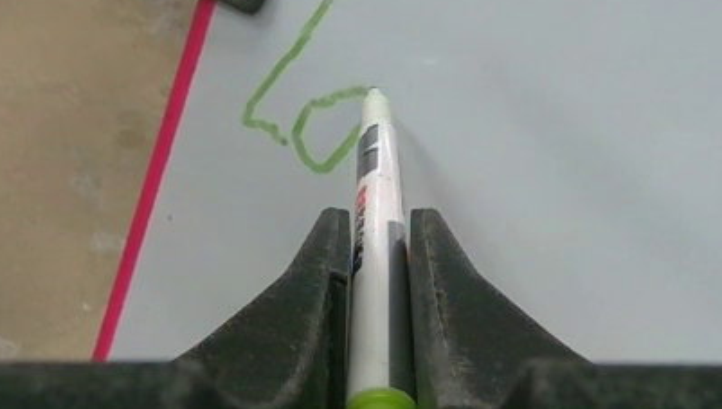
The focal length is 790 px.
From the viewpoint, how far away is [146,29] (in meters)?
0.465

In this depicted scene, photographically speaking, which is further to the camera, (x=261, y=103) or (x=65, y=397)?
(x=261, y=103)

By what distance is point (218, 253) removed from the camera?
0.268 metres

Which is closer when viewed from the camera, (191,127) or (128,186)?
(191,127)

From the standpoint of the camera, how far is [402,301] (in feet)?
0.422

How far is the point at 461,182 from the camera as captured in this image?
0.242 meters

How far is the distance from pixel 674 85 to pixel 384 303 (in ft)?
0.450

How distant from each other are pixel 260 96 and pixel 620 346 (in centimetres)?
14.0

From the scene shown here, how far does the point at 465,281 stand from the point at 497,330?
0.056 ft

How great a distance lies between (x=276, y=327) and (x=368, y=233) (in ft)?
0.194

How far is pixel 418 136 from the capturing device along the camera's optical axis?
0.240 metres

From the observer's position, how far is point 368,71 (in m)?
0.237

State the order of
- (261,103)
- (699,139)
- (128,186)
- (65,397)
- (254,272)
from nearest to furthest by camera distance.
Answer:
(65,397) → (699,139) → (261,103) → (254,272) → (128,186)

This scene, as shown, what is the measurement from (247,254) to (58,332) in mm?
156

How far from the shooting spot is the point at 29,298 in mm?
381

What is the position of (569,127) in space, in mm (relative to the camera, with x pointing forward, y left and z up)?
(230, -62, 23)

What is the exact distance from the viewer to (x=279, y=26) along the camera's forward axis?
238 mm

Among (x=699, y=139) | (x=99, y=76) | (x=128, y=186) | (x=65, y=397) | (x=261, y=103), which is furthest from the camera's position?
(x=99, y=76)

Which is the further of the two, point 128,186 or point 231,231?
point 128,186

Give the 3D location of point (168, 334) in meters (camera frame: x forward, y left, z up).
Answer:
(0.283, 0.068, -0.045)

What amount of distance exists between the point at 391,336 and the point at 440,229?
22 mm

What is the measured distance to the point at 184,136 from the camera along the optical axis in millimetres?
256

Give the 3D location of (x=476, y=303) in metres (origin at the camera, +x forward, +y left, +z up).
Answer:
(0.097, -0.014, -0.012)
